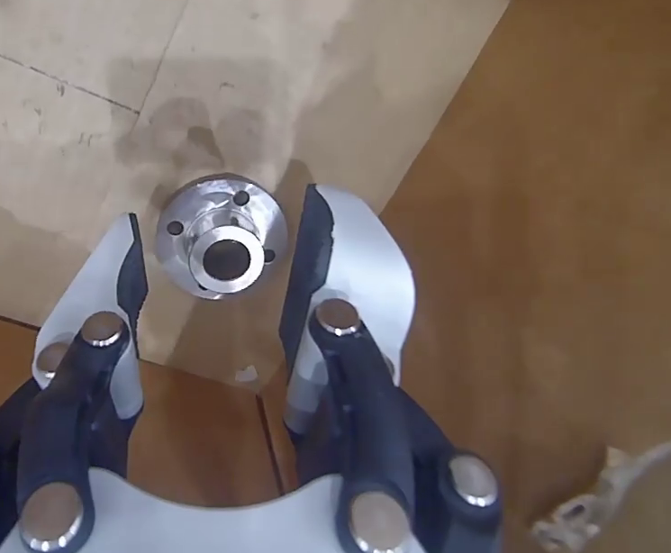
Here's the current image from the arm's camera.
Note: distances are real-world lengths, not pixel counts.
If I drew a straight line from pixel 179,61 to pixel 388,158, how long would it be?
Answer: About 9.2 centimeters
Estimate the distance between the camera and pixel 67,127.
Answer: About 13.4 centimeters
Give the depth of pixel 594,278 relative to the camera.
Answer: About 12.0 centimeters
